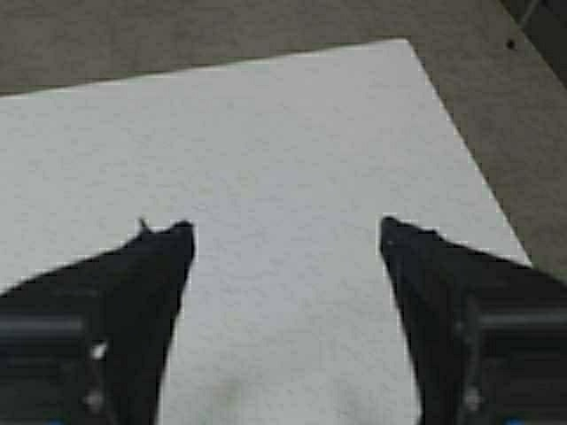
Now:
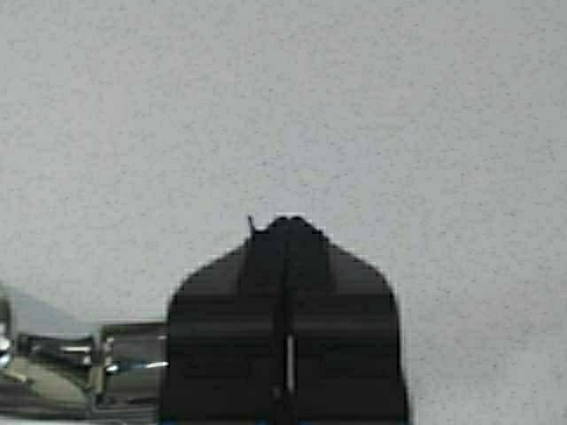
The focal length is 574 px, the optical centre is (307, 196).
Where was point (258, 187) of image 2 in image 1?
out of view
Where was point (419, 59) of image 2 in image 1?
[136, 167]
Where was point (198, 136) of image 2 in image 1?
out of view
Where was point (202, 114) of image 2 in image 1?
out of view
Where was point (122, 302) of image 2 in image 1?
out of view
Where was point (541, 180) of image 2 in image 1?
[244, 251]
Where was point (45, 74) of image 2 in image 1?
out of view
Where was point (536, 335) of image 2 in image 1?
[244, 387]
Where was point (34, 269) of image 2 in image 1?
out of view
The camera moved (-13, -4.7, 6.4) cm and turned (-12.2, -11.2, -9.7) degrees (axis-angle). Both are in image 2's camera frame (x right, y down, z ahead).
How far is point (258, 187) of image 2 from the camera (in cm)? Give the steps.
Same point in image 1: out of view, so can't triangulate
Depth by eye ≈ 43.6 cm
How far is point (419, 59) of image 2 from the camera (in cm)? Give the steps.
Same point in image 1: (136, 167)
Lens distortion: small
Corrected for the turn = (136, 167) rotated by (12.2, 11.2, 9.7) degrees = (266, 25)
Parallax in x = 266 − 419 = -153 px
Pixels from centre = 266 − 307 = -41 px
Depth = (focal length × move right − pixels from centre × move ahead) / parallax = (574 × (-13) − (-41) × 6.4) / (-153) = (-7462 − (-262.4)) / (-153) = -7199.6 / (-153) = 47.1 cm
